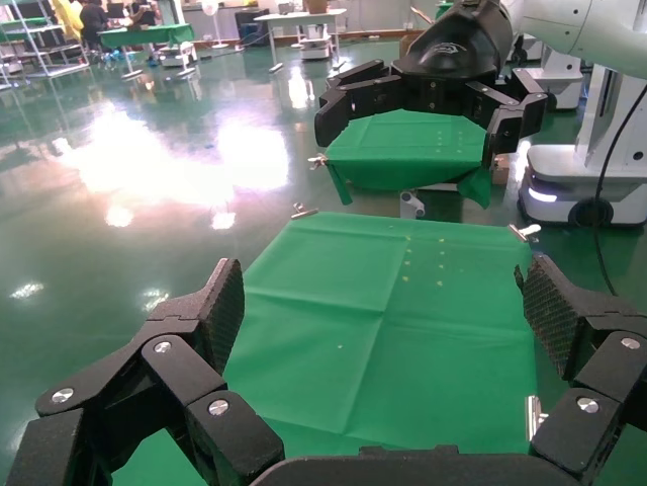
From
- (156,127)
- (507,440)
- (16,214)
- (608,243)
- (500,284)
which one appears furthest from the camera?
(156,127)

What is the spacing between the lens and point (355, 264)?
992 millimetres

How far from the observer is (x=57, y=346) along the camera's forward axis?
5.257 feet

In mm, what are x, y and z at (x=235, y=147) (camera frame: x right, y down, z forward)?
(-621, -680, 3190)

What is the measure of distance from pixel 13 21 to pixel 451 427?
7.051 metres

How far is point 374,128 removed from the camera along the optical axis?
1.751 meters

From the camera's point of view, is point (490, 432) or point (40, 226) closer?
point (490, 432)

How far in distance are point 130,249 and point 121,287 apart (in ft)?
1.001

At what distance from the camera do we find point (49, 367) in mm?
1522

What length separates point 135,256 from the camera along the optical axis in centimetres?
207.6

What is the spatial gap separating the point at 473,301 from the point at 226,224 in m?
1.625

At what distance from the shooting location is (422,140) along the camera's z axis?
162.7 centimetres

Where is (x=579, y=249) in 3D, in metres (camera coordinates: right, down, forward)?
(1.086, 0.027, 1.781)

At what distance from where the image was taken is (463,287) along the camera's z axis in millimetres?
909

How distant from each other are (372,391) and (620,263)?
1.468 metres

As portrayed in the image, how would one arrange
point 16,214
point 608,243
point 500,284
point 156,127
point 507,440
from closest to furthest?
point 507,440
point 500,284
point 608,243
point 16,214
point 156,127

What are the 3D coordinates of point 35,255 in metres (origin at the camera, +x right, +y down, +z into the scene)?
(-1.337, 0.059, 2.140)

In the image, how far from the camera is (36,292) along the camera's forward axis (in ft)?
6.201

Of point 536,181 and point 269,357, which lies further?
point 536,181

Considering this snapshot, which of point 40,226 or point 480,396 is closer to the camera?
point 480,396

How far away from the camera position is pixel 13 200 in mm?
2697

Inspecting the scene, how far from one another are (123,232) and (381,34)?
204.91 inches

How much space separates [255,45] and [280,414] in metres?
6.515
